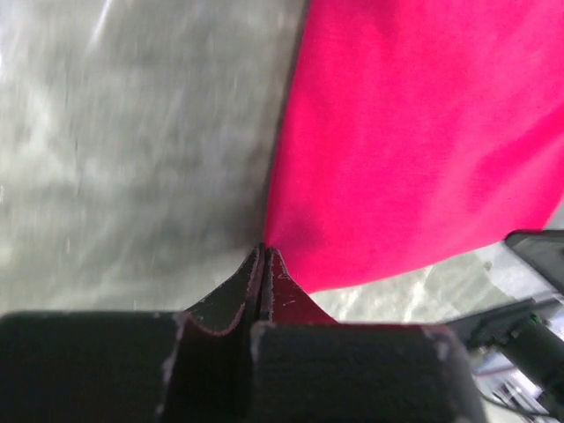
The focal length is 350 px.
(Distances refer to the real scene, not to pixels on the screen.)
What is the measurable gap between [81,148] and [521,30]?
0.603ft

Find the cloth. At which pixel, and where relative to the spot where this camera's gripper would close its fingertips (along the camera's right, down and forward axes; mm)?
(413, 132), offset (66, -54, 6)

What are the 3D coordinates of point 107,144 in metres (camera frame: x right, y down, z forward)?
(-0.056, -0.022, 0.110)

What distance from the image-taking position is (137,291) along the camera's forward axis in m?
0.150

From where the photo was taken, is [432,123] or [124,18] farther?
[432,123]

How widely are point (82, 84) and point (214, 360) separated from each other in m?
0.090

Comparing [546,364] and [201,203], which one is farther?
[546,364]

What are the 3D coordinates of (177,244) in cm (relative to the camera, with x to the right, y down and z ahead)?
(-4.4, 1.3, 14.6)

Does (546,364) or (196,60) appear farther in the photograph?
(546,364)

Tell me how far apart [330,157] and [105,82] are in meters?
0.085

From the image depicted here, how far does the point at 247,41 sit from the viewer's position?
112 mm

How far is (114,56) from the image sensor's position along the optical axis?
9.8cm

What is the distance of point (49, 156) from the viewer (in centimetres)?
10.5

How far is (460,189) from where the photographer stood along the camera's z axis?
19.0 centimetres

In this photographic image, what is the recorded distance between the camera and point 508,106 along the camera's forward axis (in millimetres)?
172

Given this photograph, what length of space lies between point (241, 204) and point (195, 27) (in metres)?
0.069

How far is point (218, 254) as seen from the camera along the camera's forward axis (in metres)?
0.159

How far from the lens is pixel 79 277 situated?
0.438ft
